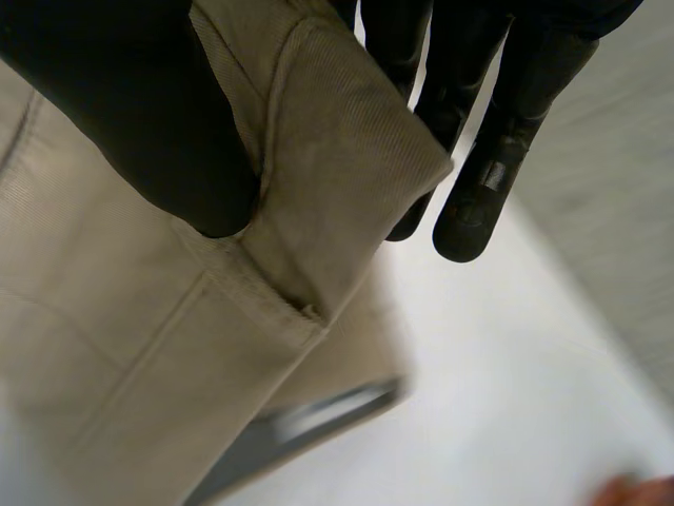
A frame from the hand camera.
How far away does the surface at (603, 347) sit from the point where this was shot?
49.4 cm.

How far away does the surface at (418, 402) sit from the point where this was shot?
27.8 cm.

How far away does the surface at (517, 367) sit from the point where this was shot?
36.4 cm.

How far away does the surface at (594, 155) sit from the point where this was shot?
57.0 cm.

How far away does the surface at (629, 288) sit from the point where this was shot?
57.0 cm.

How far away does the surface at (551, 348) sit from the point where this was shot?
41.6 cm.

